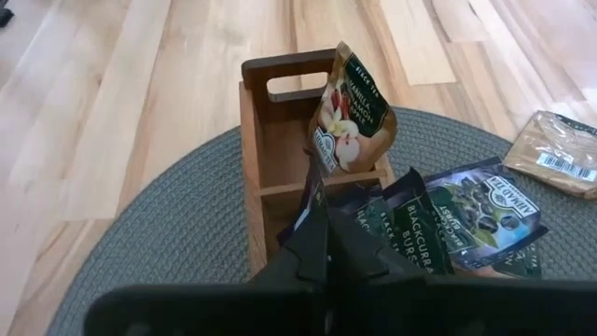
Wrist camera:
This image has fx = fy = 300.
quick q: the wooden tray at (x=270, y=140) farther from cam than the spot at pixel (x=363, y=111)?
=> yes
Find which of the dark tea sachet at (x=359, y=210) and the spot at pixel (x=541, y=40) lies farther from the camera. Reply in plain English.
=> Farther: the spot at pixel (x=541, y=40)
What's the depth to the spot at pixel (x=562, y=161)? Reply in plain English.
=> About 205 mm from the camera.
